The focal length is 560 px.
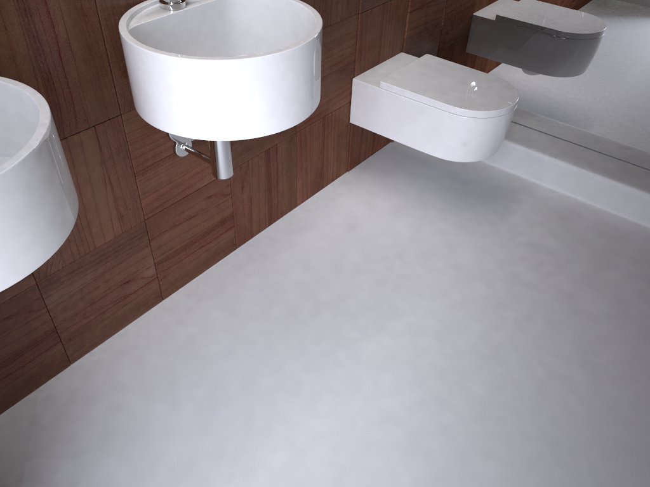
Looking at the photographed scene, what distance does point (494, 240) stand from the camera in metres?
2.01

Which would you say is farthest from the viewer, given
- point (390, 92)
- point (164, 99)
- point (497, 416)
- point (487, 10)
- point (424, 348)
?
point (487, 10)

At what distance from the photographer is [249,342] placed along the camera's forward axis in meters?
1.63

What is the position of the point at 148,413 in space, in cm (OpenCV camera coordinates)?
(-45, 43, 144)

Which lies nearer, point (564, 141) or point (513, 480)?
point (513, 480)

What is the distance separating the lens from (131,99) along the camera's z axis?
132 centimetres

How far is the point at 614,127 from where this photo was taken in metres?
2.15

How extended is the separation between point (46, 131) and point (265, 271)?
3.58ft

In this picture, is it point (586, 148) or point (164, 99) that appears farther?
point (586, 148)

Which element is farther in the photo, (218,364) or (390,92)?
(390,92)

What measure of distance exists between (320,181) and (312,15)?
0.99 meters

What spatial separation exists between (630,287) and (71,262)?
170 centimetres

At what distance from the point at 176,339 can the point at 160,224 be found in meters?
0.34

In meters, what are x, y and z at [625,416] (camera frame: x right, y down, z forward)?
(0.79, 0.46, 1.48)

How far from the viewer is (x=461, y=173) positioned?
2329mm

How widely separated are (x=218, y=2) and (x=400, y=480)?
47.0 inches

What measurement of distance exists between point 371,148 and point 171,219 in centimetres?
104

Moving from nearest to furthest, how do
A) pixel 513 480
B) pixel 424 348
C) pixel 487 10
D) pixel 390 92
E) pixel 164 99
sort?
pixel 164 99
pixel 513 480
pixel 424 348
pixel 390 92
pixel 487 10

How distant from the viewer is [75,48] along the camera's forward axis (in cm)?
116

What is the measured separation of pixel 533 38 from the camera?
7.14 ft

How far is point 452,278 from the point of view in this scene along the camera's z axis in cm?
186

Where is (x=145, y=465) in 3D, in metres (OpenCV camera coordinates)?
(-0.43, 0.53, 1.34)

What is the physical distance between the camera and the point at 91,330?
60.9 inches
